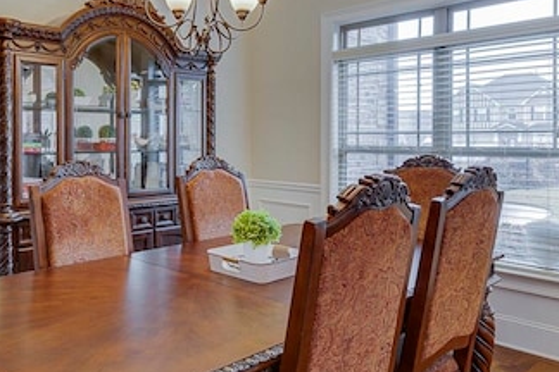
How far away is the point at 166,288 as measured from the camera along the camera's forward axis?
180cm

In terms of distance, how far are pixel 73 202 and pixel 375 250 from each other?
4.62 ft

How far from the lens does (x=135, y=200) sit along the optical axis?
344cm

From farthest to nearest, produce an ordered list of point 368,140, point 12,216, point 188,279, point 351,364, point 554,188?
1. point 368,140
2. point 554,188
3. point 12,216
4. point 188,279
5. point 351,364

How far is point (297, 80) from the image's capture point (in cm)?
452

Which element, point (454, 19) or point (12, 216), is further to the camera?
point (454, 19)

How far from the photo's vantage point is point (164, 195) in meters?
3.65

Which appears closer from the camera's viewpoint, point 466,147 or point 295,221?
point 466,147

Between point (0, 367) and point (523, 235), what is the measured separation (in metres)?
3.34

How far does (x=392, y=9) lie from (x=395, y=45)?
259 mm

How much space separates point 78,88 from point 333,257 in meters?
2.44

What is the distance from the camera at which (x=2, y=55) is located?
2716 mm

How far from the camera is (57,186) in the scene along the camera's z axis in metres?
2.19

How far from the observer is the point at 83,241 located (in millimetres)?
2259

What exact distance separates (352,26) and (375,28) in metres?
0.19

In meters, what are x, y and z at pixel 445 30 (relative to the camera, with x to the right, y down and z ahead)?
(1.09, -1.07, 3.89)

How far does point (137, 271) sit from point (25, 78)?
5.08 feet

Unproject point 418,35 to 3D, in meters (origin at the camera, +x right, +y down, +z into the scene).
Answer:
(0.95, -1.08, 4.03)

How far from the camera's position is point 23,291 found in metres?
1.66

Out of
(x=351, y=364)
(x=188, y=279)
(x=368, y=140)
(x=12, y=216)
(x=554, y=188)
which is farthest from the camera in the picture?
(x=368, y=140)

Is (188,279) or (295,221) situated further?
(295,221)

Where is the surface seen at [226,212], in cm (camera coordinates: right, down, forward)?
(-30, 15, 296)

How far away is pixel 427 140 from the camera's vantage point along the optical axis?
4015mm
